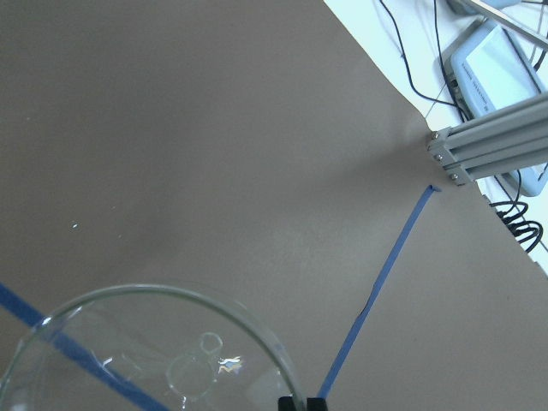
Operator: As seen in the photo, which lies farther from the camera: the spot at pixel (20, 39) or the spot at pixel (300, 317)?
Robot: spot at pixel (300, 317)
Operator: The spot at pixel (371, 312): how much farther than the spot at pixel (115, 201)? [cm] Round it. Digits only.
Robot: 10
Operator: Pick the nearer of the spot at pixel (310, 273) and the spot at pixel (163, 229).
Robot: spot at pixel (163, 229)
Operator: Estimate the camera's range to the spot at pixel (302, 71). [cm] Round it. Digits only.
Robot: 40
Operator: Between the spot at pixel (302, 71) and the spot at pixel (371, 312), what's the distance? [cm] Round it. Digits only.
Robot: 25
